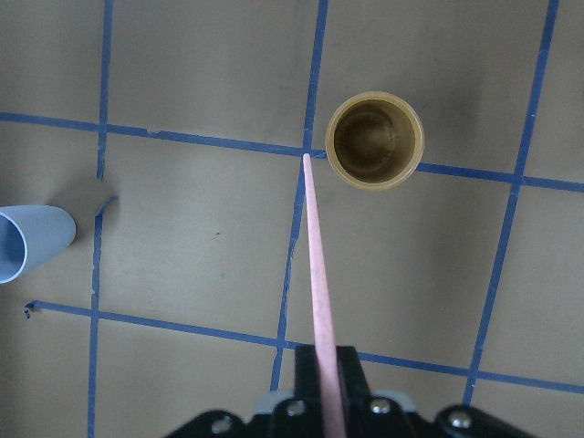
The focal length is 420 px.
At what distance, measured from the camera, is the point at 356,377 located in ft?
0.43

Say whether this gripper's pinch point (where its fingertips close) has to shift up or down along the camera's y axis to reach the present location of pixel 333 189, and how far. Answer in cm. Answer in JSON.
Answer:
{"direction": "up", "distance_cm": 9.1}

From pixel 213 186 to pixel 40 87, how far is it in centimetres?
24.0

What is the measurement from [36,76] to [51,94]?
0.03 m

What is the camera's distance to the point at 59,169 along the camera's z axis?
20.54 inches

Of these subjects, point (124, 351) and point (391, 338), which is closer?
point (391, 338)

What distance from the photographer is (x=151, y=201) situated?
51.7 centimetres

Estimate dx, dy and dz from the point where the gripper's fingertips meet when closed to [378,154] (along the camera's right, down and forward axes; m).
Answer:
(0.079, -0.128, 0.309)

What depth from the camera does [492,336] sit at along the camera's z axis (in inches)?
19.92

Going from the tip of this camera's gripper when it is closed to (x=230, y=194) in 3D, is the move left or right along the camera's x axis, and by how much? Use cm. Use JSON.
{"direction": "left", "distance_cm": 9.1}

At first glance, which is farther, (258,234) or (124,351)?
(124,351)

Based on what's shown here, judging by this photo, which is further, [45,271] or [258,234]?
[45,271]

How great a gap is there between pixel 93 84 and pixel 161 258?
22.4 centimetres

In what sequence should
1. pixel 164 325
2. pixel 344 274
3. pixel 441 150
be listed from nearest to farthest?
1. pixel 441 150
2. pixel 344 274
3. pixel 164 325

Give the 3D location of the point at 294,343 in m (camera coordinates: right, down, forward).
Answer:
(-0.004, 0.161, 0.532)

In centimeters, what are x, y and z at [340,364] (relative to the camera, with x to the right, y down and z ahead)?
(1.5, 5.0, 14.3)

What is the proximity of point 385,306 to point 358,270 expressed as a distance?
5.6 cm

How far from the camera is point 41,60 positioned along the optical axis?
1.639ft

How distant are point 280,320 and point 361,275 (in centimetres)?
11.7

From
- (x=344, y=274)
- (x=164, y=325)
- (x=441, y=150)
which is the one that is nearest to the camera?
(x=441, y=150)

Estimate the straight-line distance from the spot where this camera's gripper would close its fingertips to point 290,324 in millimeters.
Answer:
376

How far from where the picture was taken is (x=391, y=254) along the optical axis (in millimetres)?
500

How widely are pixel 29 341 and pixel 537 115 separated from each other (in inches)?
27.28

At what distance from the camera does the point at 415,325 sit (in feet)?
1.68

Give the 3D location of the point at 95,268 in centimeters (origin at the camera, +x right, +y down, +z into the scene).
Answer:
(-25.9, 6.7, 54.1)

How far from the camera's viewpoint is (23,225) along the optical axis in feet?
1.42

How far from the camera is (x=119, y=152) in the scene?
0.51 meters
